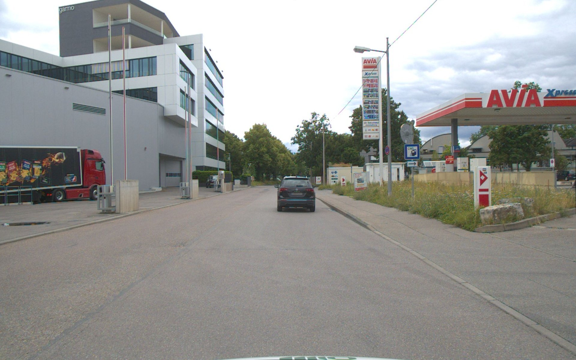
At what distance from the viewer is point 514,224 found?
1238cm

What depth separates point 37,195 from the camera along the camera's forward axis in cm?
3345

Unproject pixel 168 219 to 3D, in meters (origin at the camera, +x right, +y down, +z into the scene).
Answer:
(-4.72, 1.52, 18.40)

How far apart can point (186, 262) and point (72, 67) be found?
59.9m

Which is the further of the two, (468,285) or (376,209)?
(376,209)

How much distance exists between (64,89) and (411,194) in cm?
3270

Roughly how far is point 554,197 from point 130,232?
514 inches

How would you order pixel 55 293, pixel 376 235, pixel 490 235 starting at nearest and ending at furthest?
pixel 55 293, pixel 490 235, pixel 376 235

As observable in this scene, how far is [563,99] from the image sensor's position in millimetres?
27644

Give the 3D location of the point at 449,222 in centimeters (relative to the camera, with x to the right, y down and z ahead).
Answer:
(454, 124, 1405)

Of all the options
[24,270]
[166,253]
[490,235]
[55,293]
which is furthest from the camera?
[490,235]

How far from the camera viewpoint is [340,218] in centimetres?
1868

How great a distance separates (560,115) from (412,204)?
2000 centimetres

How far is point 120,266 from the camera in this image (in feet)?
27.5

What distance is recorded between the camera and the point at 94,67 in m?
59.8

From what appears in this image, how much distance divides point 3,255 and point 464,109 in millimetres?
26290

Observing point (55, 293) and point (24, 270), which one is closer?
point (55, 293)

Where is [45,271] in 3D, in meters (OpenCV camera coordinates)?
(-4.04, 1.47, 7.90)

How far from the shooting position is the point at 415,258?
30.2ft

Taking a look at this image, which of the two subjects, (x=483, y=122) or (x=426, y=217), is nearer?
(x=426, y=217)

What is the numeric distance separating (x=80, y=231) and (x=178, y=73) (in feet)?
147

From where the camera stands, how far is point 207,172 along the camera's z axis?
221 feet

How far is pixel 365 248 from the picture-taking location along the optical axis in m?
10.4
